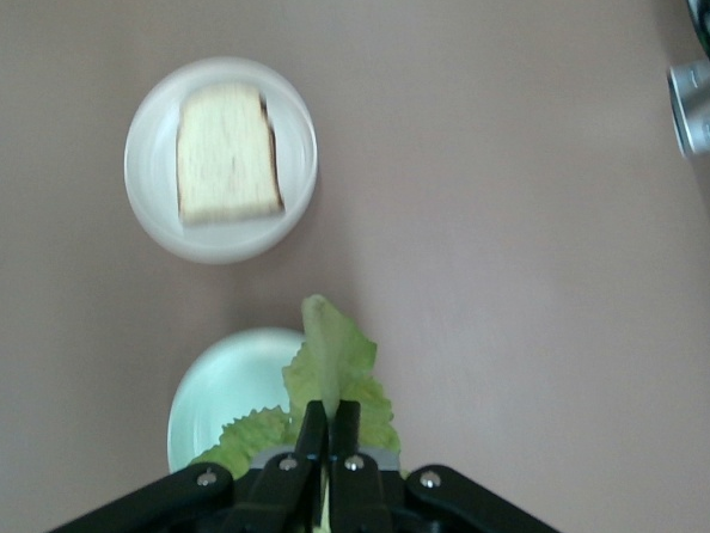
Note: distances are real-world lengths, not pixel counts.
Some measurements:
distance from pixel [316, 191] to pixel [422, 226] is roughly 4.5 inches
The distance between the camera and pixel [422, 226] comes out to 18.5 inches.
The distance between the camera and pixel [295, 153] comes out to 18.6 inches.
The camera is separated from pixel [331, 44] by 19.3 inches.
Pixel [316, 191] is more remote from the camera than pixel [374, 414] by 12.0 inches.
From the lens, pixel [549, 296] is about 17.9 inches away.
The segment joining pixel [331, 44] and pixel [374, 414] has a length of 17.0 inches.
